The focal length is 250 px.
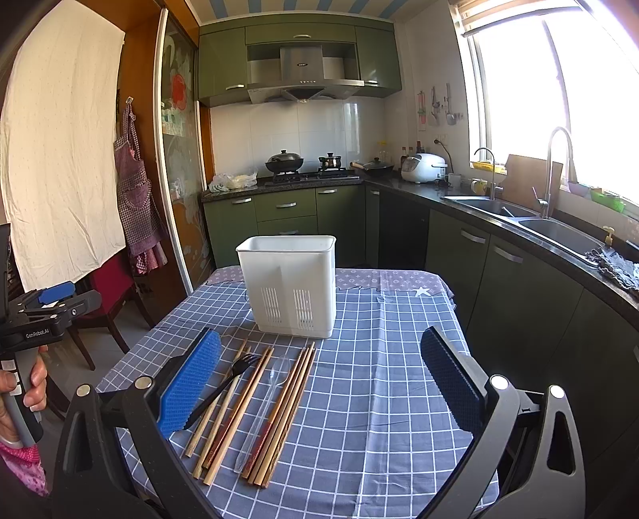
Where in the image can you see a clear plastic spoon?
[263, 411]

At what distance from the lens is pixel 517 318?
0.58 meters

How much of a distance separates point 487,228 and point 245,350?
821 mm

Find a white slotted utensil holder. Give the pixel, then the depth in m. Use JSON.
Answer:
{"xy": [291, 279], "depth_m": 0.353}

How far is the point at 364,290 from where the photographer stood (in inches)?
20.59

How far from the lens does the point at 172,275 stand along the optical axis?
1.33 m

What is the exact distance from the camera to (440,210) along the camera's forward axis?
963mm

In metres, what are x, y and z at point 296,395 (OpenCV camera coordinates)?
(-0.028, 0.174, 0.293)

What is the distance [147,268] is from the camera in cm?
126.2

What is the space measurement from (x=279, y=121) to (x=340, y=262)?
1439 millimetres

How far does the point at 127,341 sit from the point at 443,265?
209.5cm

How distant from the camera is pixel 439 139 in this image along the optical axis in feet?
5.08

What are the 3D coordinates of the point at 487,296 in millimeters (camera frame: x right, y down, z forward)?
(620, 120, 735)

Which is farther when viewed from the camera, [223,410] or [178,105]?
[178,105]

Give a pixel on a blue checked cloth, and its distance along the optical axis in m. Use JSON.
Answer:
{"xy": [380, 379], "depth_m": 0.307}

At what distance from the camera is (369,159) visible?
2298mm

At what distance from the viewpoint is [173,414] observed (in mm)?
63

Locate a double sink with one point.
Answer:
(519, 215)

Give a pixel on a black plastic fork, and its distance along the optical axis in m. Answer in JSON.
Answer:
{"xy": [241, 365], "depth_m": 0.334}

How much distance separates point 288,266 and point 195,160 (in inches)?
69.55

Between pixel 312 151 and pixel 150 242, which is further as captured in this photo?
pixel 312 151

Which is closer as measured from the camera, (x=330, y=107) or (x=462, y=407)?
(x=462, y=407)
